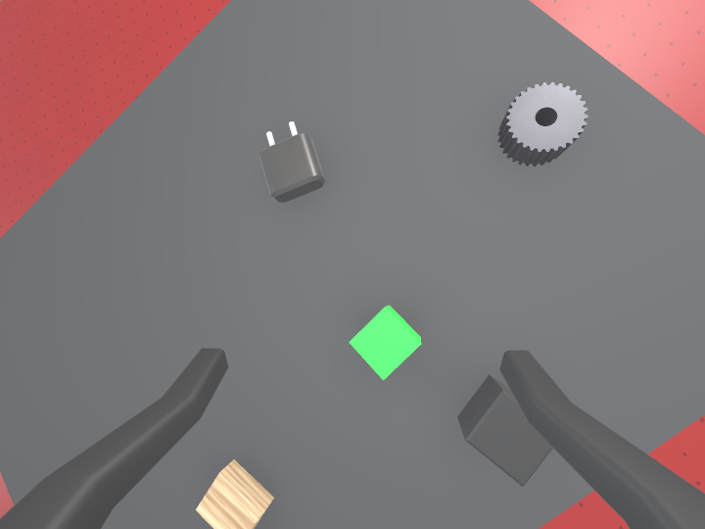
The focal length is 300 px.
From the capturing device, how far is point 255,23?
25.2 cm

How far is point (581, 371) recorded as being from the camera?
17.8cm

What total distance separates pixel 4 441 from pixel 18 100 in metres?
0.329

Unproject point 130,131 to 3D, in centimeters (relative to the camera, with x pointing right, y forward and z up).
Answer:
(-20.0, 26.9, 12.0)

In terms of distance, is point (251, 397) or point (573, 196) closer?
point (573, 196)

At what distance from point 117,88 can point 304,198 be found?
220 millimetres

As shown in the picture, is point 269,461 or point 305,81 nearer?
point 269,461

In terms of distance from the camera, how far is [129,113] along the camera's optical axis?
0.891 feet

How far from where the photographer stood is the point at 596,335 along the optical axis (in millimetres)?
178

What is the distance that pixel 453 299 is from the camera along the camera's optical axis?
0.647 feet

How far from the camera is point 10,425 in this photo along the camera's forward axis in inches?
10.48

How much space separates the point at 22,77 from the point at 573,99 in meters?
0.497

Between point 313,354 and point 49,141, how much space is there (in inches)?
13.12

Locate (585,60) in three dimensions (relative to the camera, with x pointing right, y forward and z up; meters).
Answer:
(0.151, 0.194, 0.133)

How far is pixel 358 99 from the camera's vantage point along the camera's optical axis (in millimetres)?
225

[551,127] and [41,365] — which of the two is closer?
[551,127]

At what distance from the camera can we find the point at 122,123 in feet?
0.893
